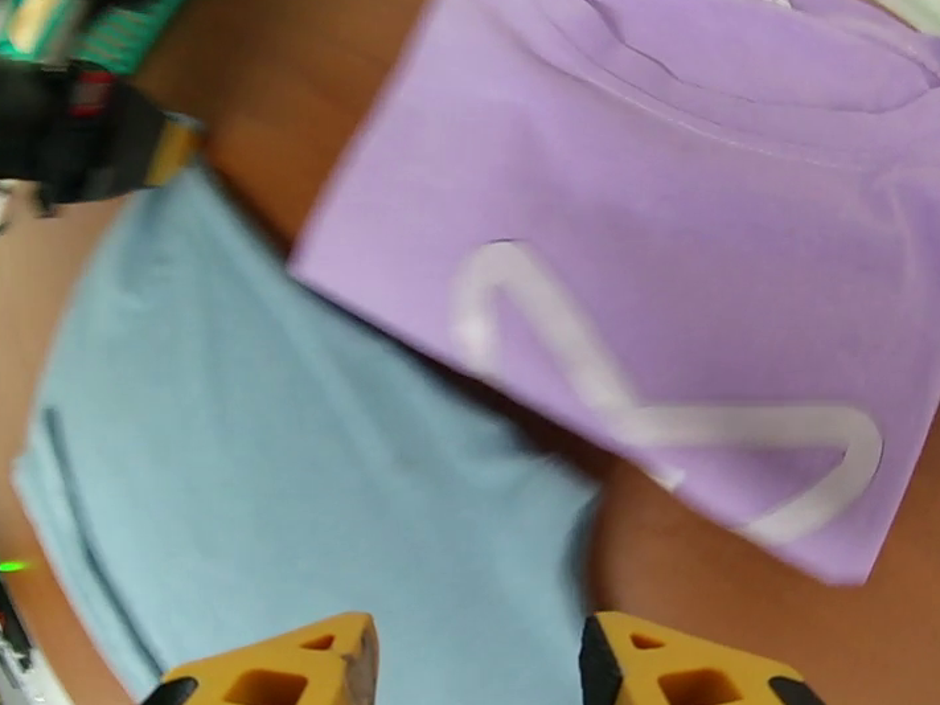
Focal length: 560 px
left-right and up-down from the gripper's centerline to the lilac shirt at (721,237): right 2.2 inches and up 1.9 inches
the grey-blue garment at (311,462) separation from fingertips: 5.7 inches
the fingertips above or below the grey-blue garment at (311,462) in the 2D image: below
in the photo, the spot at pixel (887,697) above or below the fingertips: below
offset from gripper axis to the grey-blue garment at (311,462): left 3.0 inches and down 2.1 inches
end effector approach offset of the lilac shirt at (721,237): 3.0 inches
